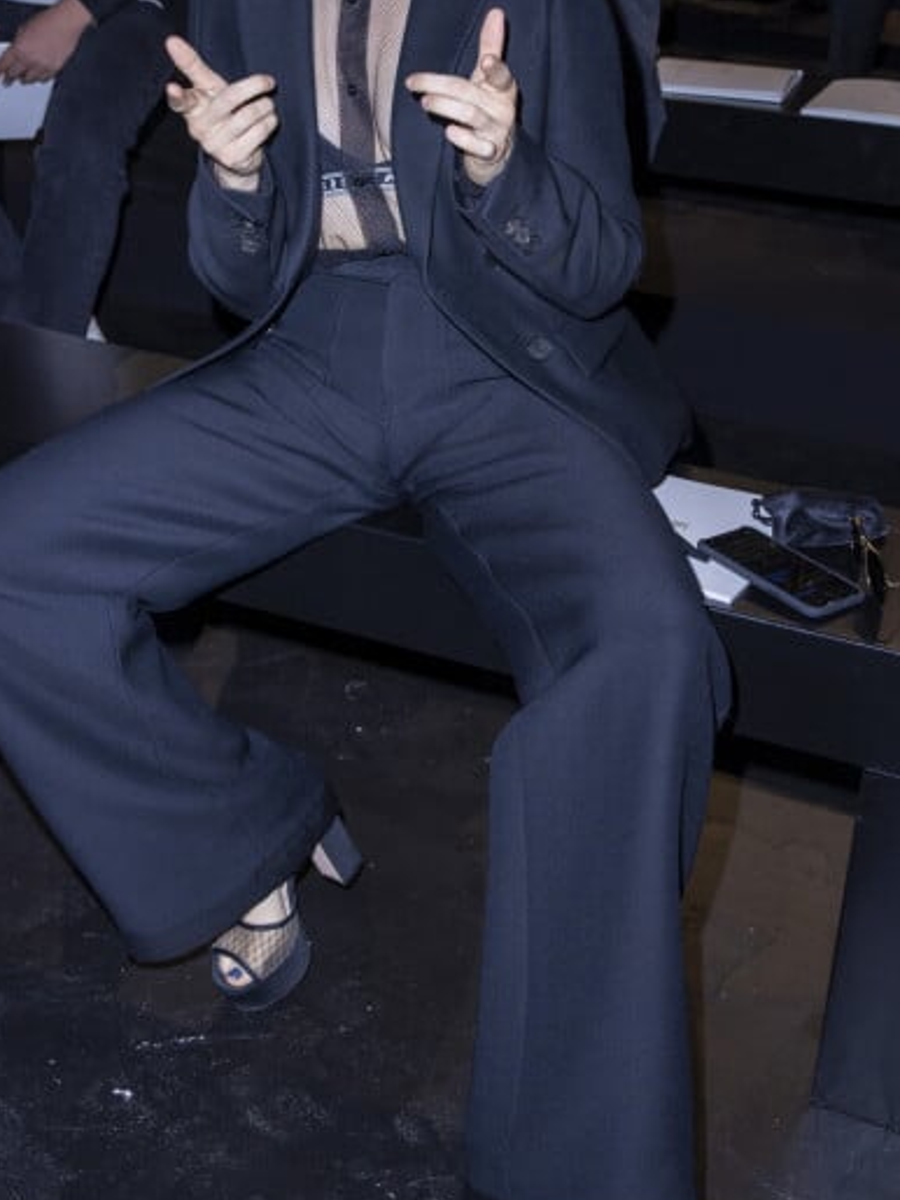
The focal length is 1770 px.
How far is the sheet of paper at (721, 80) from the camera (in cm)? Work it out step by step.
Edge pixels: (658, 74), (799, 86)
Physical span across the view ≈ 24.5 cm
Span in the image = √((799 − 658)² + (86 − 74)²) = 142 px
Distance = focal length × physical span ÷ span in the image = 1770 × 24.5 ÷ 142 = 305.4 cm
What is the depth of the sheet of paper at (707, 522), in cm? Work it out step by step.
Edge pixels: (670, 475), (732, 607)
Physical span across the view ≈ 15.0 cm
Span in the image = √((732 − 670)² + (607 − 475)²) = 146 px
Distance = focal length × physical span ÷ span in the image = 1770 × 15.0 ÷ 146 = 181.8 cm
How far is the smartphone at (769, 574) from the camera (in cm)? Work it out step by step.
Edge pixels: (702, 540), (852, 610)
Physical span across the view ≈ 15.7 cm
Span in the image = √((852 − 702)² + (610 − 540)²) = 166 px
Distance = focal length × physical span ÷ span in the image = 1770 × 15.7 ÷ 166 = 167.4 cm
